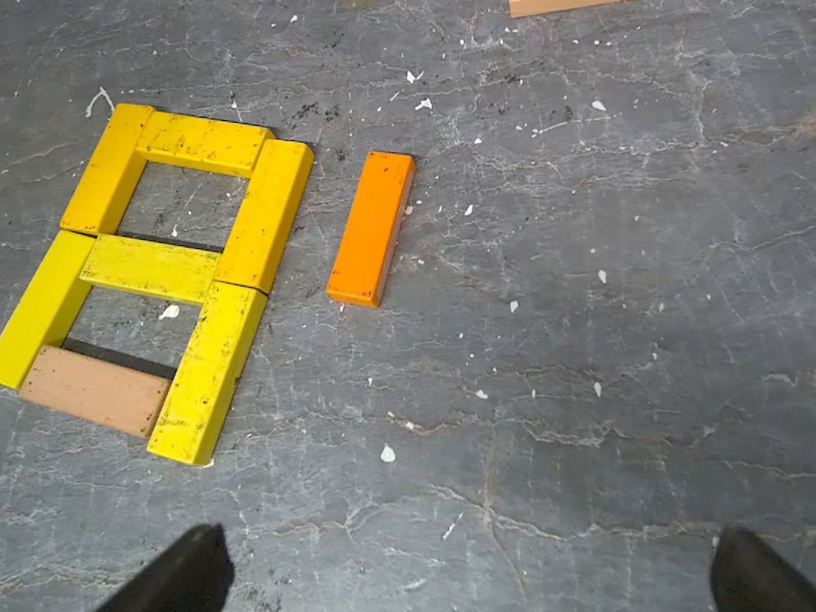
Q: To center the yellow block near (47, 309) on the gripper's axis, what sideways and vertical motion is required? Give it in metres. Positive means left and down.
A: 0.257, 0.074
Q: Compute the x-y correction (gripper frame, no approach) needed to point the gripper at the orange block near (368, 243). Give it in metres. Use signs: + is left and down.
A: 0.064, 0.036
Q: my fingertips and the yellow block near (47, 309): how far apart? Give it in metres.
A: 0.332
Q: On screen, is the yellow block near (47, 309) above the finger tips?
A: yes
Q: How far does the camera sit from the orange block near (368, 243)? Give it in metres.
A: 0.292
